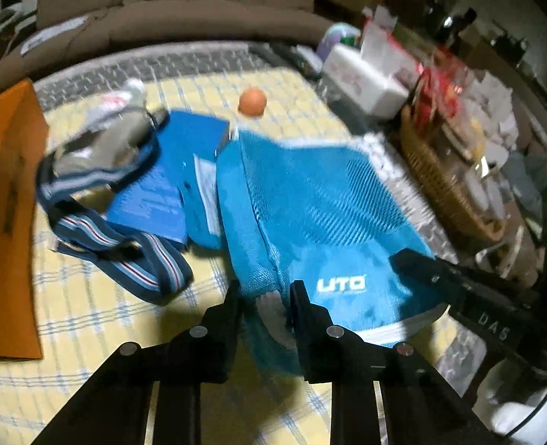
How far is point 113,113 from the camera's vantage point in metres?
0.19

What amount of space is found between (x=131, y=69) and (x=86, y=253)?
359 millimetres

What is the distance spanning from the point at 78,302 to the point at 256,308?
0.521ft

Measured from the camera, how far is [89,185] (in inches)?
5.87

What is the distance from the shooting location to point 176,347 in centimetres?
6.8

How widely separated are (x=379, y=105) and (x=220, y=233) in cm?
38.8

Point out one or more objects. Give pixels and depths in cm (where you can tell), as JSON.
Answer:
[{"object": "small orange ball", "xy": [253, 101], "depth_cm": 28.3}, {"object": "striped strap", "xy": [116, 234], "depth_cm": 15.9}, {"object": "blue book", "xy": [162, 180], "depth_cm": 18.9}, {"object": "blue mesh bag", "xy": [317, 218]}]

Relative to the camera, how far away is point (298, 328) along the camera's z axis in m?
0.09

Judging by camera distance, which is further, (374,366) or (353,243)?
(353,243)

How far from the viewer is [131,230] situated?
0.16 m

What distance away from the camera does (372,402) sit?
0.04 metres

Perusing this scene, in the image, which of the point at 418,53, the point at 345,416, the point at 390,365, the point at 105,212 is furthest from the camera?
the point at 418,53

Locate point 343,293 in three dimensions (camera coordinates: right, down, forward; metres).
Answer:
(0.051, 0.052, 0.159)

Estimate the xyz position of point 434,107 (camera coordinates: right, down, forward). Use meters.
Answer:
(0.314, -0.224, 0.332)

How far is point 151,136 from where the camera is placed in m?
0.20

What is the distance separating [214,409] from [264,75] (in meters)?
0.48

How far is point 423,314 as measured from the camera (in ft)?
0.45

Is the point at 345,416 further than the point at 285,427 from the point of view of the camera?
No
